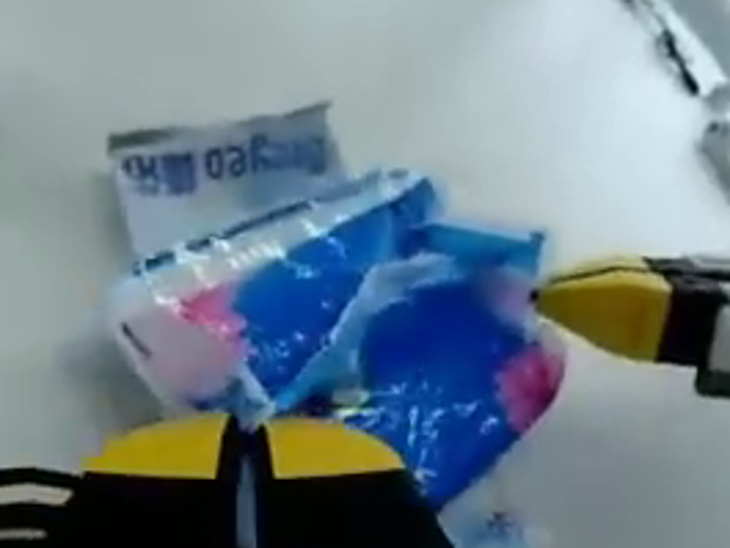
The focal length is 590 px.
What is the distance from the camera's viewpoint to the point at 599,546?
0.258 metres

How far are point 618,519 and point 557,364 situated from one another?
0.438 ft

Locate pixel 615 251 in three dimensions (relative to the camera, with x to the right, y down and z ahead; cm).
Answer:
(18.6, -0.9, 40.4)

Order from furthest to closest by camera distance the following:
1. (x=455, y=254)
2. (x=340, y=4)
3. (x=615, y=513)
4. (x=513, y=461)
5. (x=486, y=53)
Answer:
(x=486, y=53) > (x=340, y=4) > (x=615, y=513) > (x=513, y=461) > (x=455, y=254)

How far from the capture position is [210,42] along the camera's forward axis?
280mm

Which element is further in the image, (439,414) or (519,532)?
(519,532)

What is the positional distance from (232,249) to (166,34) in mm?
160

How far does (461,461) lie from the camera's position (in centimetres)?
17.6

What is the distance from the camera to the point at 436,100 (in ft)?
1.211

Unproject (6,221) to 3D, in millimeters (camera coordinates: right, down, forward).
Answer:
(-122, -15, 174)

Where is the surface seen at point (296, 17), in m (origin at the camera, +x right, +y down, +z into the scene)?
(-0.038, -0.157, 0.335)

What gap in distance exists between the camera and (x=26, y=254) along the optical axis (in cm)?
17.4

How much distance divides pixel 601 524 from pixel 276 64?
0.984 feet

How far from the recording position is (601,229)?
1.346ft

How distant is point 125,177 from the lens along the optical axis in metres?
0.197

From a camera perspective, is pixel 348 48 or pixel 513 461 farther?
pixel 348 48

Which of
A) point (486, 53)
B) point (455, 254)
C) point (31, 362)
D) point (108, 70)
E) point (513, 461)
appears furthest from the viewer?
point (486, 53)

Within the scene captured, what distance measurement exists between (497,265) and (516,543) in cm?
11.0

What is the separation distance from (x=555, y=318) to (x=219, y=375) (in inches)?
4.70

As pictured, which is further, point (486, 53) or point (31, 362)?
point (486, 53)

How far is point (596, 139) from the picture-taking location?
0.499 m

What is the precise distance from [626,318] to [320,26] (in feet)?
0.843

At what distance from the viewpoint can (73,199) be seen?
0.193m
